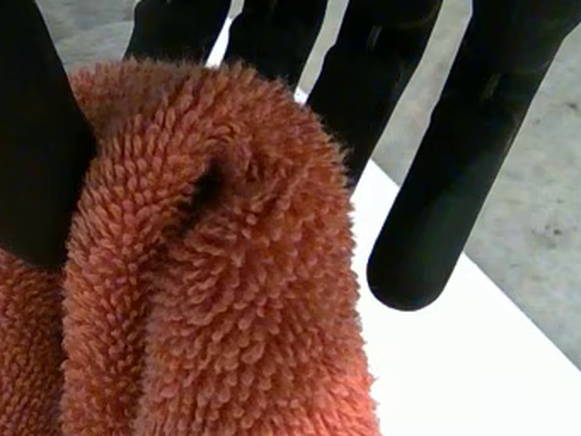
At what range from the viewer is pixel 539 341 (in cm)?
67.2

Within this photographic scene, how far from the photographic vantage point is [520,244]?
0.705m

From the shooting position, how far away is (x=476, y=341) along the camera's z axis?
1.899 ft

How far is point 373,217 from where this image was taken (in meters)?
0.643

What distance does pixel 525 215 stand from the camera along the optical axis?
2.294 ft

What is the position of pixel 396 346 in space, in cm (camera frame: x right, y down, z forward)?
(7.4, 9.2, 48.6)

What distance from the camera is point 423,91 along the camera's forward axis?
737 mm

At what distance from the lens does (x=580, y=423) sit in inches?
23.18

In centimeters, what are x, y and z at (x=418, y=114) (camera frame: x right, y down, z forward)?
(13.1, -10.6, 74.3)

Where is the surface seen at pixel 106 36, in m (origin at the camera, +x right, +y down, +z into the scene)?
(-0.151, -0.148, 0.551)

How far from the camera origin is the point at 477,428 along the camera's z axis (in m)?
0.475

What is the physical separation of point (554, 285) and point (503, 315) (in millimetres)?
68

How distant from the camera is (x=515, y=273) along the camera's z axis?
0.708 m
